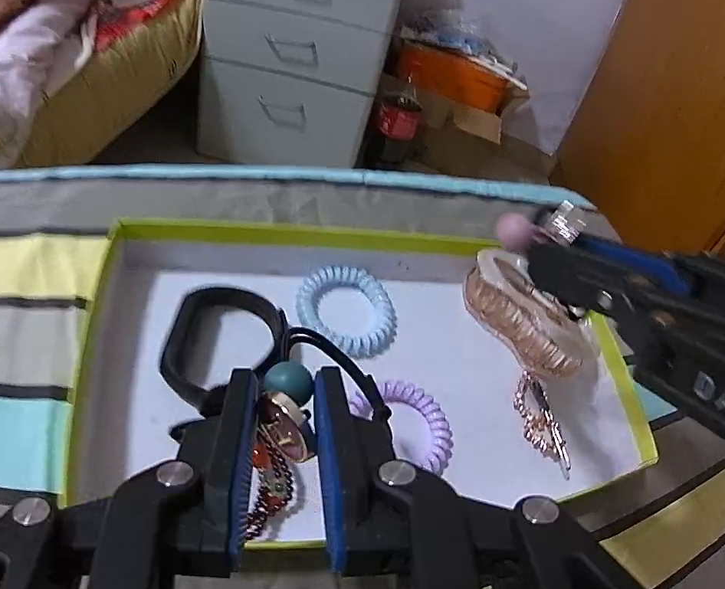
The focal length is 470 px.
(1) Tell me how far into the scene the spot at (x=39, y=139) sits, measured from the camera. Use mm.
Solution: 505
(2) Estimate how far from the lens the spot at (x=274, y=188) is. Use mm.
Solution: 301
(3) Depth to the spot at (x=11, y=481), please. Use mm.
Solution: 146
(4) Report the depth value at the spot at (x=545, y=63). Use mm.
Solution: 1212
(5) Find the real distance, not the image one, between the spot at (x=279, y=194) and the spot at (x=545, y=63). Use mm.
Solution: 1258
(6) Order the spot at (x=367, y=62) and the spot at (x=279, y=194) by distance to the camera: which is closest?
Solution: spot at (x=279, y=194)
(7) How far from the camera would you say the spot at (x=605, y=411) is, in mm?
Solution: 252
